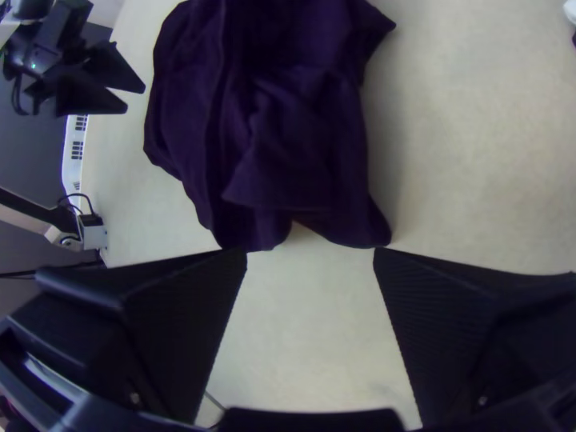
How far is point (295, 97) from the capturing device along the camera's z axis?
15.2 centimetres

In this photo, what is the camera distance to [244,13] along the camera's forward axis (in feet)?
0.50

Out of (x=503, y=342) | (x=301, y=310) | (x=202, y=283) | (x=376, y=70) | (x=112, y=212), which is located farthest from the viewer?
(x=112, y=212)

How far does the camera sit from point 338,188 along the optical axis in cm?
17.3

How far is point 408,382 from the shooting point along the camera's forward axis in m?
0.18

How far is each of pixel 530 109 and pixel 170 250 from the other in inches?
16.13

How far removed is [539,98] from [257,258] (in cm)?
26.7

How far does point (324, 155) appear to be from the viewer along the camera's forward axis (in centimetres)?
16.5

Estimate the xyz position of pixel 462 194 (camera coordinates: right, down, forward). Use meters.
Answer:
(0.113, -0.012, 0.152)

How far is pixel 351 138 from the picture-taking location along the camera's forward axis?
162mm

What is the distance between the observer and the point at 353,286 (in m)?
0.20

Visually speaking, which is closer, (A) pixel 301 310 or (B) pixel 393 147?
(B) pixel 393 147

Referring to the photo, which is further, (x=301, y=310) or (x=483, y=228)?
(x=301, y=310)

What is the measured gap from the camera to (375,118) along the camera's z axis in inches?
7.09

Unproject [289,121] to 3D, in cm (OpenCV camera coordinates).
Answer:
(0.0, -5.4, 15.2)

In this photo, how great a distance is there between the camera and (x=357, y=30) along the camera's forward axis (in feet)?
0.47

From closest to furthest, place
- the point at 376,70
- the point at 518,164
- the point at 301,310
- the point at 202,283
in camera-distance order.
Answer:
the point at 202,283, the point at 518,164, the point at 376,70, the point at 301,310

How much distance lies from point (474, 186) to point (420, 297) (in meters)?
0.12

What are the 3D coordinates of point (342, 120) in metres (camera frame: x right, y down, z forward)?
(0.034, -0.059, 0.161)

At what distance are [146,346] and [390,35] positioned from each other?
22.5 centimetres

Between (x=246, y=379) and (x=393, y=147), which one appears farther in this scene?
(x=246, y=379)

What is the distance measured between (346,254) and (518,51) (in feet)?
0.66

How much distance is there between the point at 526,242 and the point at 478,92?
0.11m
